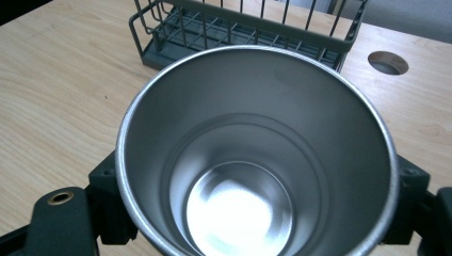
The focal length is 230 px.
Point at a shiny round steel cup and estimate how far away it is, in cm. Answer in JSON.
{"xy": [256, 160], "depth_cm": 12.5}
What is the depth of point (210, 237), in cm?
10.4
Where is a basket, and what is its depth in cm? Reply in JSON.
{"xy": [189, 26], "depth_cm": 30.1}
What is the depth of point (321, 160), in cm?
9.3
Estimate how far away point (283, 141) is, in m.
0.11
